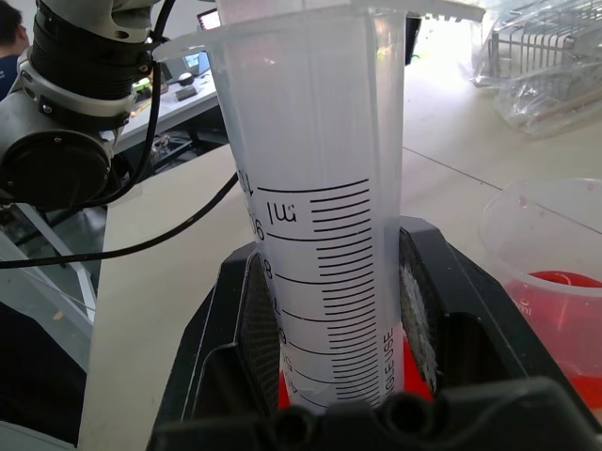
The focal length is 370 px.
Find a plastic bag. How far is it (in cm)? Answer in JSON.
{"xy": [542, 102], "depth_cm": 38.5}
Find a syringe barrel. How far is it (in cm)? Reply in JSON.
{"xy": [310, 85], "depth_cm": 6.3}
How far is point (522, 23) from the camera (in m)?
0.440
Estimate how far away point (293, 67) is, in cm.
6.3
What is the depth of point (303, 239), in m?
0.074
